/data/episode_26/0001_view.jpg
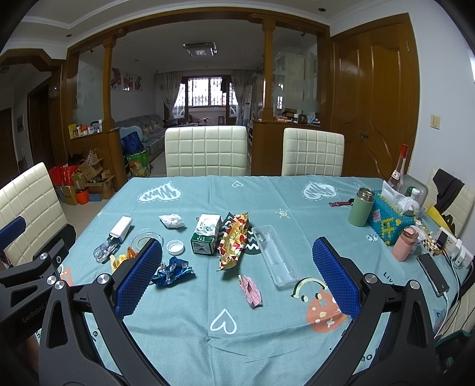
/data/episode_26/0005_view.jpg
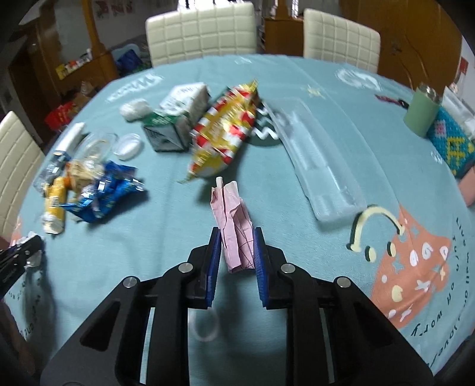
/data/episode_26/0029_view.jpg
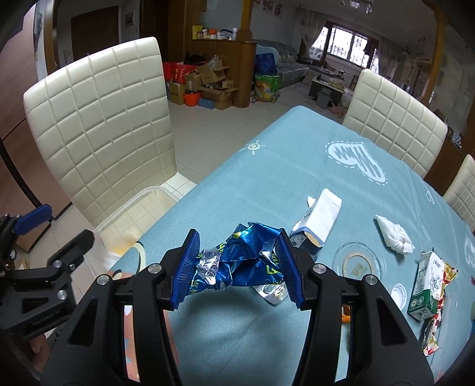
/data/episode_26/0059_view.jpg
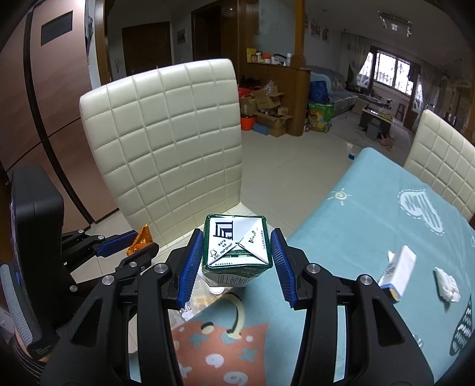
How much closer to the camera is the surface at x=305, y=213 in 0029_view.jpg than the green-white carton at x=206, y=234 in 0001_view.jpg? 0.16 m
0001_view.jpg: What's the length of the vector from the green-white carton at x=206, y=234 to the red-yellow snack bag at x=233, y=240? 0.06 m
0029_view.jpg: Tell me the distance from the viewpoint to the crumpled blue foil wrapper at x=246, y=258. 0.10 m
